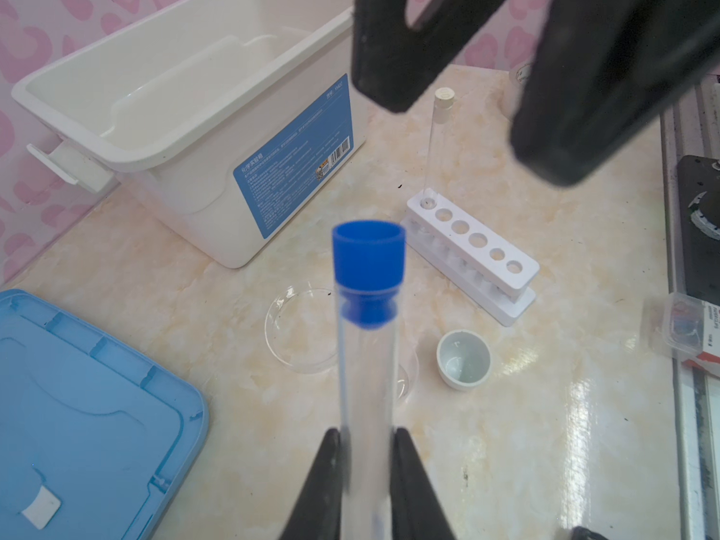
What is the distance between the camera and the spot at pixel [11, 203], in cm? 41.9 centimetres
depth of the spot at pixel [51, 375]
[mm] 329 millimetres
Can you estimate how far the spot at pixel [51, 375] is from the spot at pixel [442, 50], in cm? 44.3 centimetres
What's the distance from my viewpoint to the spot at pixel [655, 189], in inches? 14.9 inches
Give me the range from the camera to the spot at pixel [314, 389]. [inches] 11.8 inches
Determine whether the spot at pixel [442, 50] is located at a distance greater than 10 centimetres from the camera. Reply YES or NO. NO
